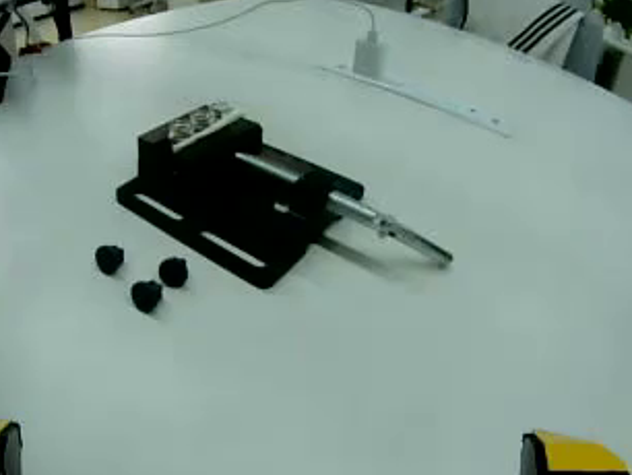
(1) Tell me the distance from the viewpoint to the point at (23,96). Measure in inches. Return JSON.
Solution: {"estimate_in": 17.9}
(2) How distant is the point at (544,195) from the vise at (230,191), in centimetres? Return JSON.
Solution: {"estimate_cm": 31.4}
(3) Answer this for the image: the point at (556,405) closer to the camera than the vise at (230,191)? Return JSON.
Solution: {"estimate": true}
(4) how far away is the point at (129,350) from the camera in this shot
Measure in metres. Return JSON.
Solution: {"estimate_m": 0.219}
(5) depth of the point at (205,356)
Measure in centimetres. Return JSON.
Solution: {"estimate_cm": 22.5}
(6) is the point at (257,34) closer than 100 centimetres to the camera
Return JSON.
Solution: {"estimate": true}
